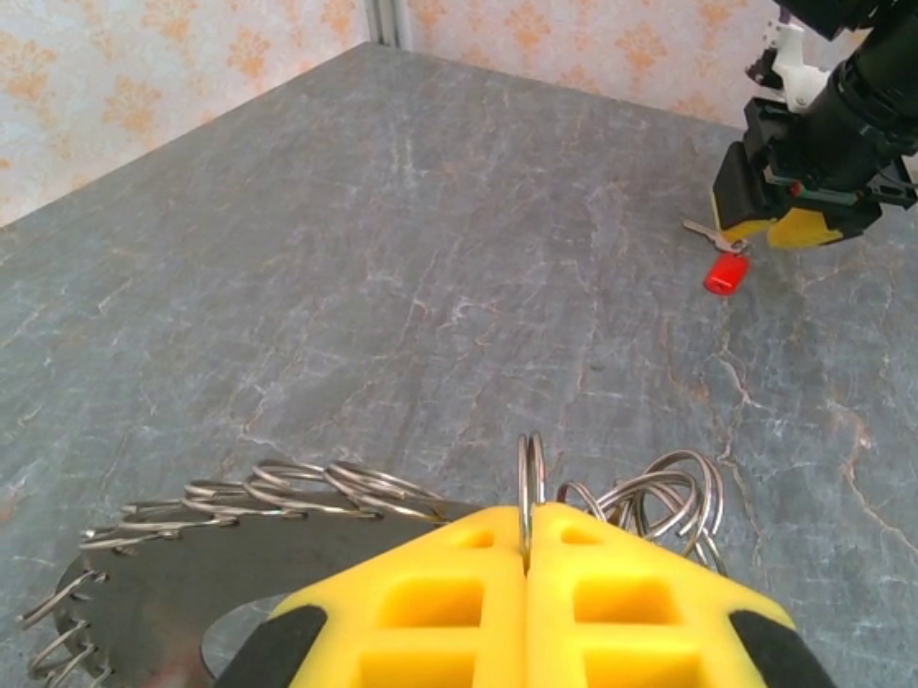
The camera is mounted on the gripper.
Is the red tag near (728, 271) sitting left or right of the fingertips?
right
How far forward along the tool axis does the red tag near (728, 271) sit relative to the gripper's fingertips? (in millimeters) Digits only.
357
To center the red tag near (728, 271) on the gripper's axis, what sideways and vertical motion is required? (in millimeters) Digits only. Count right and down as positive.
[144, 112]
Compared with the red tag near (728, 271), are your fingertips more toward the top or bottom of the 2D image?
bottom
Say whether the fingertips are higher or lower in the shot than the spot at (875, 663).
higher
